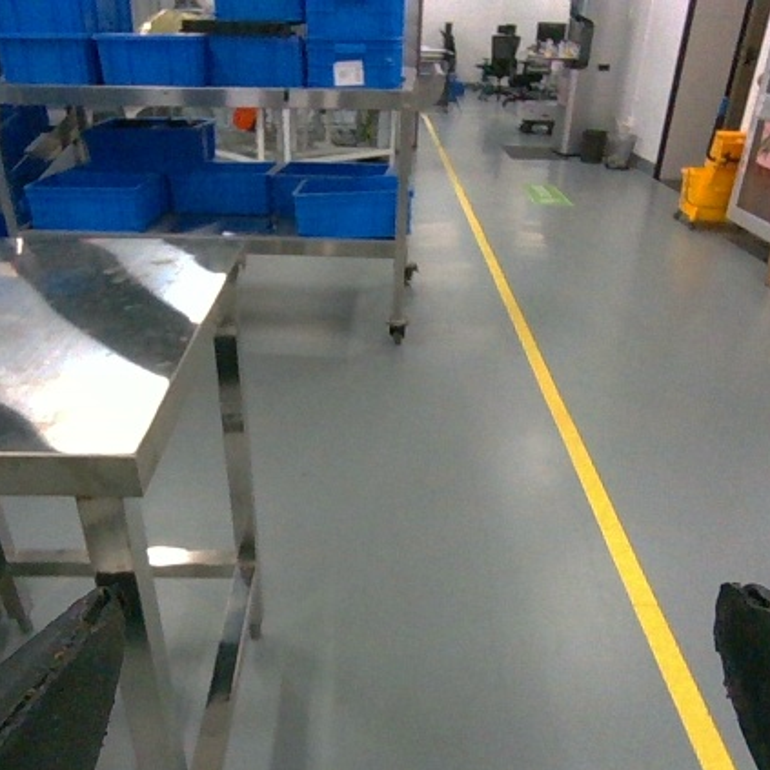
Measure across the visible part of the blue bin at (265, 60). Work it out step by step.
Physical size ≈ 32.4 cm
Opposite edges: (210, 60), (303, 60)
Size in the image = 303 − 210 = 93 px
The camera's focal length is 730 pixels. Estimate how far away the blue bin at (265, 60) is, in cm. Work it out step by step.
Distance = focal length × physical size ÷ size in the image = 730 × 32.4 ÷ 93 = 254.3 cm
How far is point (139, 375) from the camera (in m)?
0.67
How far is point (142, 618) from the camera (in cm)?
63.7
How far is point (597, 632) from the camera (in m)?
1.50
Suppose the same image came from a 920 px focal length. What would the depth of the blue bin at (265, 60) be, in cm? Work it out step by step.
Distance = focal length × physical size ÷ size in the image = 920 × 32.4 ÷ 93 = 320.5 cm
